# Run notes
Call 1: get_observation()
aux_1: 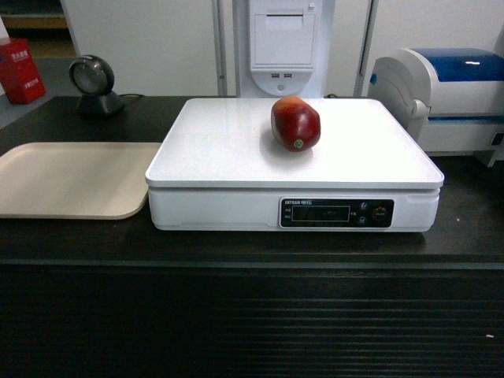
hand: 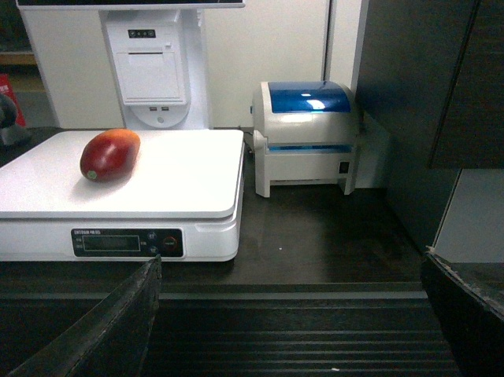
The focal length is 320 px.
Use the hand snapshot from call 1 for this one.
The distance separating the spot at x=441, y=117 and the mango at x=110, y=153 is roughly 36 centimeters.
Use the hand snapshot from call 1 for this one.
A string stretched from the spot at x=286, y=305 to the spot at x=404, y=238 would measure 20 centimeters.
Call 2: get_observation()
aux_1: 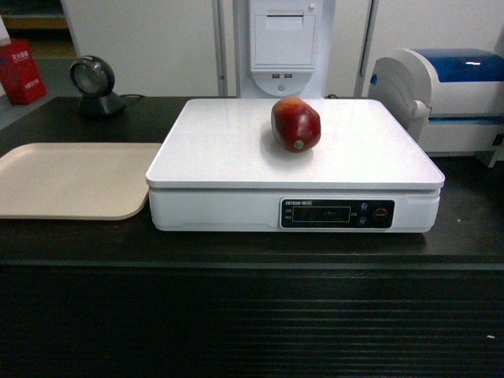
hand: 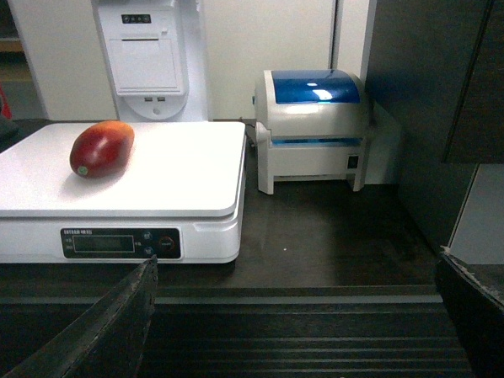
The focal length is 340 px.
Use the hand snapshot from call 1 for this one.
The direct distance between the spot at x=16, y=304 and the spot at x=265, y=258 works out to 31 centimeters.
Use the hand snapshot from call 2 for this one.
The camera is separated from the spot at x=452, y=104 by 27 centimeters.
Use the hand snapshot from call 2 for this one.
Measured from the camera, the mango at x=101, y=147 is 39 centimeters away.
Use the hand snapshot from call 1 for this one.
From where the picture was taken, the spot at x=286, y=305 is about 40 centimeters away.
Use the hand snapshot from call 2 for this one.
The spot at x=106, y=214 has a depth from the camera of 36 centimeters.
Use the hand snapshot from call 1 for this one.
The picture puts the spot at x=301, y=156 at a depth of 51 centimeters.
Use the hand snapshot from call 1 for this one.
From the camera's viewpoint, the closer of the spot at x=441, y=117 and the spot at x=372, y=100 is the spot at x=441, y=117.
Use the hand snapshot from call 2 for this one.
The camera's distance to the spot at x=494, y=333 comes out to 7 centimeters.
